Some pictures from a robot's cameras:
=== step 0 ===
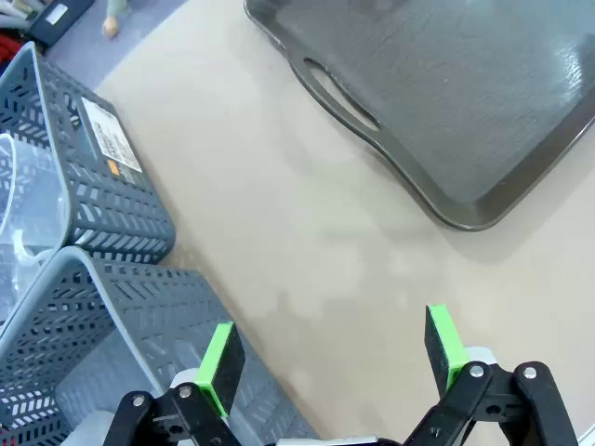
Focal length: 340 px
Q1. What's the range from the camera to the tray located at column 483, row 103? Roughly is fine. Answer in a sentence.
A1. Relative to the camera, the tray located at column 483, row 103 sits at a depth of 22 cm.

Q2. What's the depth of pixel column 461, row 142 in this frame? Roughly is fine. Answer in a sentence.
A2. Pixel column 461, row 142 appears at a camera distance of 23 cm.

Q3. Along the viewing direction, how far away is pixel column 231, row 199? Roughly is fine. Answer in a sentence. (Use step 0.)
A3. The distance between the lens and pixel column 231, row 199 is 27 cm.

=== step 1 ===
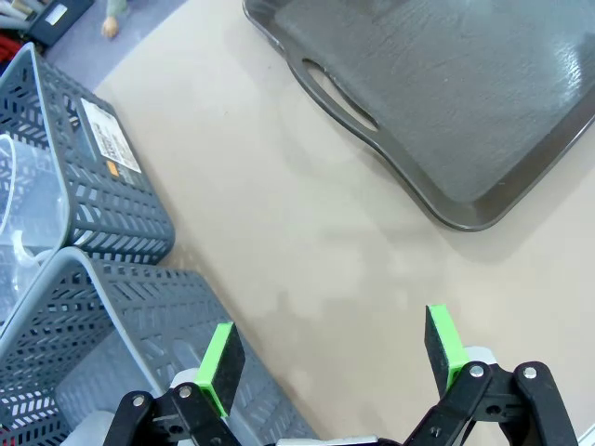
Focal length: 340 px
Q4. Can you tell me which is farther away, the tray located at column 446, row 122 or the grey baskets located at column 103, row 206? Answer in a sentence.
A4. Depth comparison of the tray located at column 446, row 122 and the grey baskets located at column 103, row 206: the farther is the tray.

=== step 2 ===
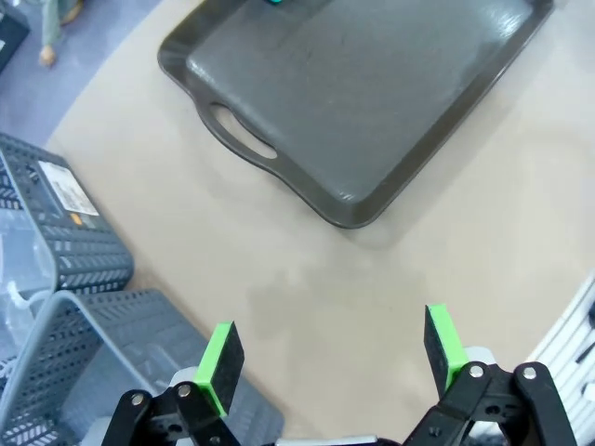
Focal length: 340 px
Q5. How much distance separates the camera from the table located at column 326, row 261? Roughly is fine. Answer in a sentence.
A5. The depth at the table located at column 326, row 261 is 30 cm.

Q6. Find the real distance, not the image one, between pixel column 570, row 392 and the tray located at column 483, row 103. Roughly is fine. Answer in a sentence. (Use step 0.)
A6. The real-world distance between pixel column 570, row 392 and the tray located at column 483, row 103 is approximately 25 cm.

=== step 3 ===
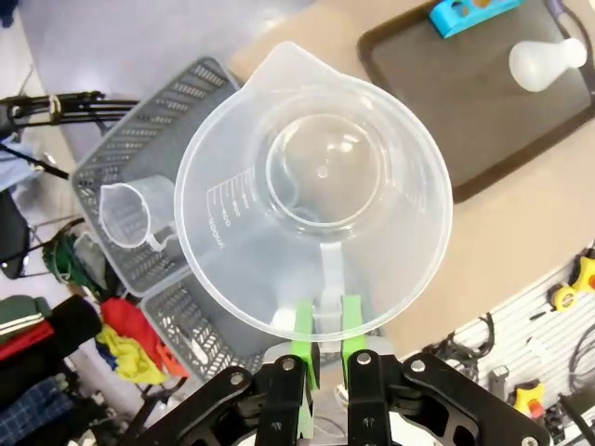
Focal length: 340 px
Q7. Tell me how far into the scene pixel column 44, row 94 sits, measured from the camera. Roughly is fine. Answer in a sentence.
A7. The camera sees pixel column 44, row 94 at a depth of 146 cm.

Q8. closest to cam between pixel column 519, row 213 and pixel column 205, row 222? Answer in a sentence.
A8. In the comparison between pixel column 519, row 213 and pixel column 205, row 222, the closer to the camera is pixel column 205, row 222.

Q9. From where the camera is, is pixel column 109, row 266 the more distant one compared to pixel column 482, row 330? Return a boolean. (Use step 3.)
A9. True

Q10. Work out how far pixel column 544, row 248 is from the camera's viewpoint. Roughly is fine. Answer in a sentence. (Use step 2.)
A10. The camera is separated from pixel column 544, row 248 by 27 cm.

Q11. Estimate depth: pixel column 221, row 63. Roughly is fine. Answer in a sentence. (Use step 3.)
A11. From the look of it, pixel column 221, row 63 is 37 cm from the camera.

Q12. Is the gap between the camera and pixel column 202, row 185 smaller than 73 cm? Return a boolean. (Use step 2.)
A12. True

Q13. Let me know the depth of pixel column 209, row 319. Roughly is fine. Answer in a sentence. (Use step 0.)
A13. From where the picture was taken, pixel column 209, row 319 is about 22 cm away.

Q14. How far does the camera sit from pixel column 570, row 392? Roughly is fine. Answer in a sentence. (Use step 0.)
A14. Pixel column 570, row 392 lies at roughly 19 cm from the camera.

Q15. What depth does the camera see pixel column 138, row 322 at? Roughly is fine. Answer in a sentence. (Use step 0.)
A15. Looking through the camera, pixel column 138, row 322 is about 15 cm away.

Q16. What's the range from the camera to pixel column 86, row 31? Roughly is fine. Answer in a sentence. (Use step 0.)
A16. Relative to the camera, pixel column 86, row 31 sits at a depth of 168 cm.

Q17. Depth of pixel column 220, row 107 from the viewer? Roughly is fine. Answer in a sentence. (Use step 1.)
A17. The camera sees pixel column 220, row 107 at a depth of 28 cm.

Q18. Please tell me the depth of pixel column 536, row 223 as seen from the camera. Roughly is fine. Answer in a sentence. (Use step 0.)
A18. From where the picture was taken, pixel column 536, row 223 is about 21 cm away.

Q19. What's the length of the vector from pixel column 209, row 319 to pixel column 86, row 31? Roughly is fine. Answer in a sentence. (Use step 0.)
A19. Pixel column 209, row 319 and pixel column 86, row 31 sit about 245 cm from each other.

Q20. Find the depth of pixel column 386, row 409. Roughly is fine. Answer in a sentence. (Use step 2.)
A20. From the look of it, pixel column 386, row 409 is 29 cm from the camera.

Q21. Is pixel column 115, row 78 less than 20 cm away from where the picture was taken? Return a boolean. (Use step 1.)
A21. False

